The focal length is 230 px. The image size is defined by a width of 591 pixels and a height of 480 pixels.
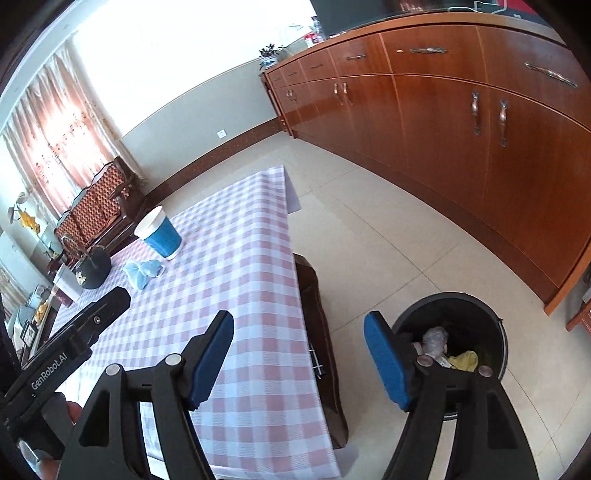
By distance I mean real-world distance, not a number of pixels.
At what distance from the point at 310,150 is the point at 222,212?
151.4 centimetres

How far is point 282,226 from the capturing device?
1.188ft

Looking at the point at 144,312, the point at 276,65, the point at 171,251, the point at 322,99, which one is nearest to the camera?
the point at 144,312

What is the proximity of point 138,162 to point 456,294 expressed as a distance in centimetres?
300.5

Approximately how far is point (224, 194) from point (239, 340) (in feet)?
1.202

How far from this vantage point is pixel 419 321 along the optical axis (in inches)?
16.24

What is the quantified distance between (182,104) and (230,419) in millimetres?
2739

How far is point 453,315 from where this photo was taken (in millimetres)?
387

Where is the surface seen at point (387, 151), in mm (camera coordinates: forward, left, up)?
(905, -409, 470)

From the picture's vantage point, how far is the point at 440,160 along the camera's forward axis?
25.15 inches

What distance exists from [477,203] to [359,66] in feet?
2.299

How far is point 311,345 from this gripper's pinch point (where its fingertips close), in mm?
470

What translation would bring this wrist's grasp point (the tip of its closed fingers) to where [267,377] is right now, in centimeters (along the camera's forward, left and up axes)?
(5.0, 2.8, -7.3)

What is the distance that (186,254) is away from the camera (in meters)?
0.366

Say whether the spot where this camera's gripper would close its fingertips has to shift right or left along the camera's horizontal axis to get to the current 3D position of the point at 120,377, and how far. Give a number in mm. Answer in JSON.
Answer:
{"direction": "left", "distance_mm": 68}

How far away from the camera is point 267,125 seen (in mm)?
2353

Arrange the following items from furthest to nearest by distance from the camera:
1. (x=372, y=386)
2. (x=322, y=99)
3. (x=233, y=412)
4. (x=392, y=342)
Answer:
(x=322, y=99), (x=372, y=386), (x=233, y=412), (x=392, y=342)

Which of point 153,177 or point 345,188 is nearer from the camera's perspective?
point 345,188

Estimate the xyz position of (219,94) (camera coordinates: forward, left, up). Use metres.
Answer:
(1.930, 0.867, 1.755)

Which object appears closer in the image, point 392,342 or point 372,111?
point 392,342

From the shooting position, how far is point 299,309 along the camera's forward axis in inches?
10.01

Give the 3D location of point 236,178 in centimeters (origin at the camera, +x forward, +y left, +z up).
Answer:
(184.7, 53.1, 66.2)

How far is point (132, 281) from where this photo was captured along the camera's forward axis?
0.331m

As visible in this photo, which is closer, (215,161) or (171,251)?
(171,251)

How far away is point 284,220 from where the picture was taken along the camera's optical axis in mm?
377

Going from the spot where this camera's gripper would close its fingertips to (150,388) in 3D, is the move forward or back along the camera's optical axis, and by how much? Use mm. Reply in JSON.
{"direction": "back", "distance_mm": 71}

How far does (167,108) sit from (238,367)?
2.719 metres
